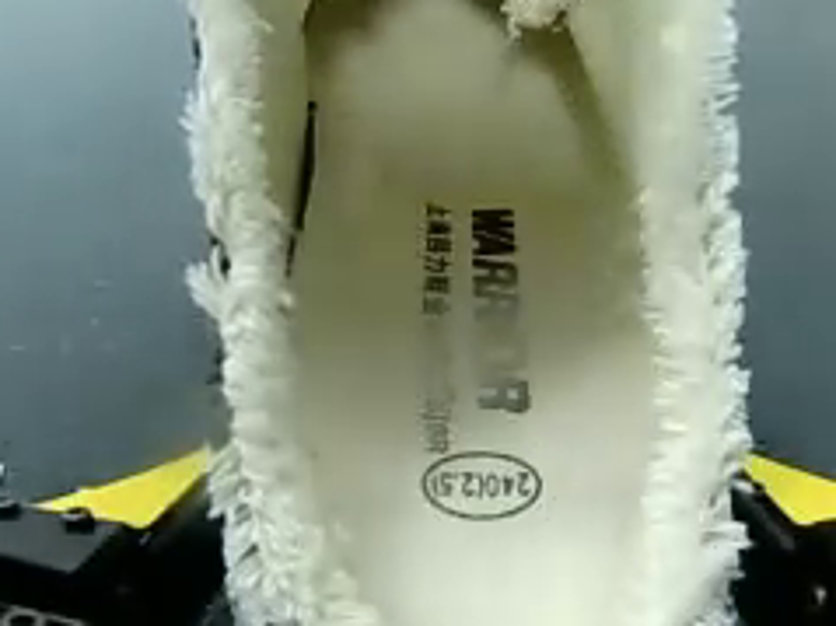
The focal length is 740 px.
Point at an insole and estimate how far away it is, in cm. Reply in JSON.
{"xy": [466, 285], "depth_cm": 12.6}
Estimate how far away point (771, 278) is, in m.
0.167
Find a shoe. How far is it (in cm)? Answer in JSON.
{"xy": [407, 494], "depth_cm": 10.1}
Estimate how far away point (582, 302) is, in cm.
12.3
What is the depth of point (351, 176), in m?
0.136
